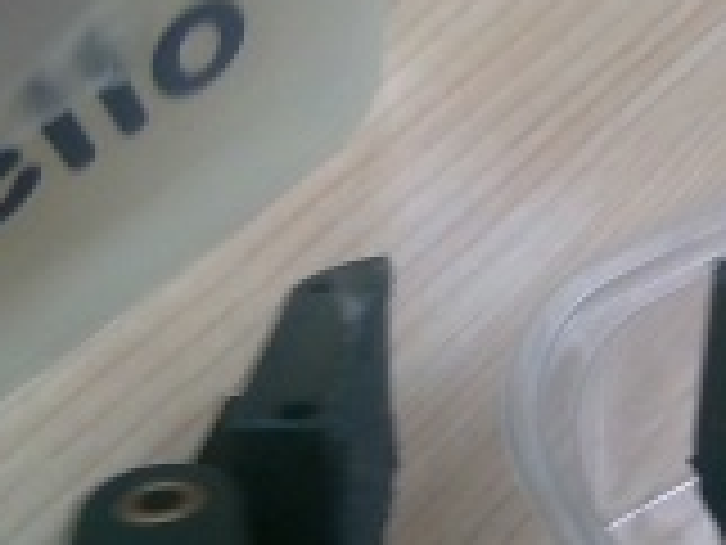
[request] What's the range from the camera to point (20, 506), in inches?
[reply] ~5.9 inches
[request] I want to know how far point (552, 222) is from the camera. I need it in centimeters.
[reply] ~17.1 centimeters
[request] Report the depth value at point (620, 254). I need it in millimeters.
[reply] ~167 millimeters
